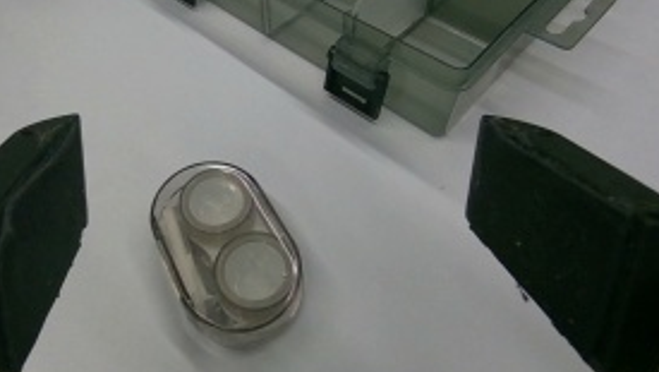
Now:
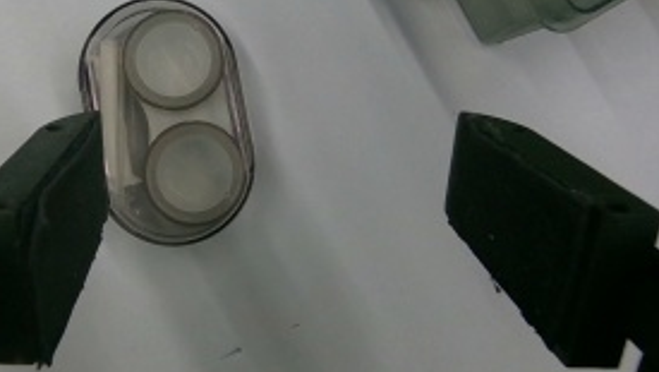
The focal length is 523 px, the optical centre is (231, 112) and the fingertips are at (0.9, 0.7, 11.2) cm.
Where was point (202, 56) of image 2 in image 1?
[235, 193]
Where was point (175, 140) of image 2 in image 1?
[231, 253]
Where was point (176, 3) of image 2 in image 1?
[205, 165]
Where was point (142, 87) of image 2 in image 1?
[198, 224]
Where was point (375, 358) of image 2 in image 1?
out of view
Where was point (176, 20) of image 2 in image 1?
[210, 177]
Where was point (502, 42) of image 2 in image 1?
[448, 129]
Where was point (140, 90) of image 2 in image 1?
[197, 226]
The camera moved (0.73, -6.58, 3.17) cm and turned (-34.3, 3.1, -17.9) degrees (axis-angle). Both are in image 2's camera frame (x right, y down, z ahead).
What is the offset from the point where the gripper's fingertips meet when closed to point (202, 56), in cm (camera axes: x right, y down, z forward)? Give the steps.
In image 1: (235, 193)
Lens distortion: small
Corrected for the turn = (235, 193) rotated by (34.3, -3.1, 17.9) degrees = (231, -140)
Disparity in y = -140 - 56 = -196 px
Pixels from centre = -140 - 112 = -252 px
Depth = (focal length × move down - pixels from centre × move ahead) / disparity = (523 × (-6.58) - (-252) × 3.17) / (-196) = (-3441.34 - (-798.84)) / (-196) = -2642.5 / (-196) = 13.5 cm
Right of the camera = (x - centre x) × depth / focal length = (202 - 231) × 13.5 / 523 = -0.7 cm
Down from the camera = (y - centre y) × depth / focal length = (56 - 112) × 13.5 / 523 = -1.4 cm
Offset = (right, down, depth) - fingertips = (-0.7, -1.4, 13.5) - (0.9, 0.7, 11.2) = (-1.6, -2.1, 2.3) cm
Between the fingers? no
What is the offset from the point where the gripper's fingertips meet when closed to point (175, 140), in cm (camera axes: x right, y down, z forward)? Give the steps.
In image 1: (231, 253)
Lens distortion: small
Corrected for the turn = (231, 253) rotated by (34.3, -3.1, 17.9) degrees = (208, -77)
Disparity in y = -77 - 140 = -217 px
Pixels from centre = -77 - 112 = -189 px
Depth = (focal length × move down - pixels from centre × move ahead) / disparity = (523 × (-6.58) - (-189) × 3.17) / (-217) = (-3441.34 - (-599.13)) / (-217) = -2842.21 / (-217) = 13.1 cm
Right of the camera = (x - centre x) × depth / focal length = (175 - 231) × 13.1 / 523 = -1.4 cm
Down from the camera = (y - centre y) × depth / focal length = (140 - 112) × 13.1 / 523 = 0.7 cm
Offset = (right, down, depth) - fingertips = (-1.4, 0.7, 13.1) - (0.9, 0.7, 11.2) = (-2.3, 0.0, 1.9) cm
Between the fingers? no
